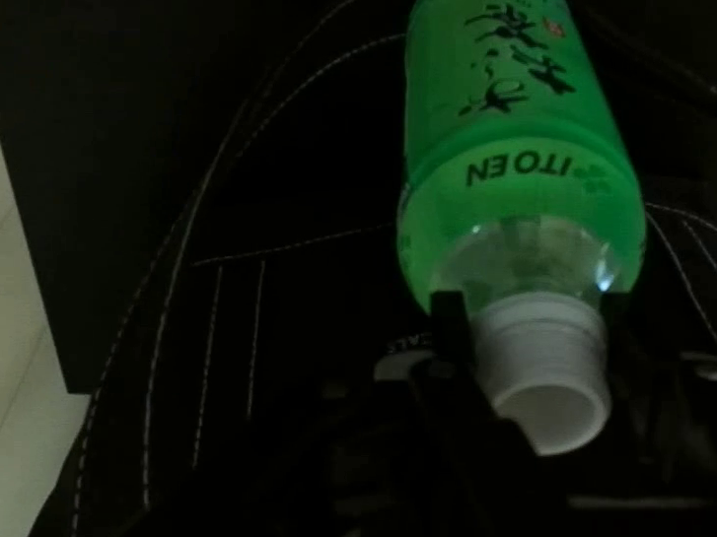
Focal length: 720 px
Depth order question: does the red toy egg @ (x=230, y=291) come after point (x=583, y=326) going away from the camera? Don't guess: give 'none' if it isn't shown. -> none
What's the as-the-crow-flies distance from point (x=145, y=387) to point (x=439, y=138) in centimetres? Just the number. -> 13.8
is there a bottle here -> Yes.
camera distance: point (x=234, y=31) less than point (x=25, y=343)? -> Yes.
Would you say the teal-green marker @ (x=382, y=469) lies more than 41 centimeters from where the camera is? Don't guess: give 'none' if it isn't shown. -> none
